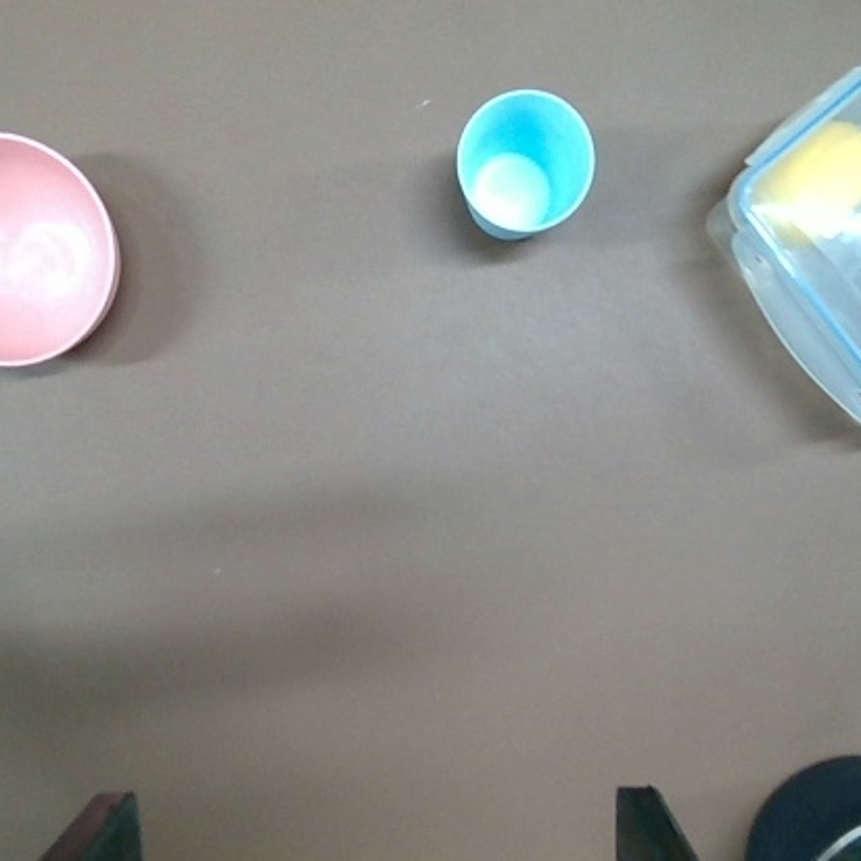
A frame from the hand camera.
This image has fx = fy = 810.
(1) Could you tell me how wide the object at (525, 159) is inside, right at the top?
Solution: 0.071 m
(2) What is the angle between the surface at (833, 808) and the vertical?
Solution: 5 deg
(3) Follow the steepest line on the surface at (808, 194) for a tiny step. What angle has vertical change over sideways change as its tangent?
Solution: 7 deg
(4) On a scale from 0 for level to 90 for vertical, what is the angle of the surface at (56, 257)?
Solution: 2 deg
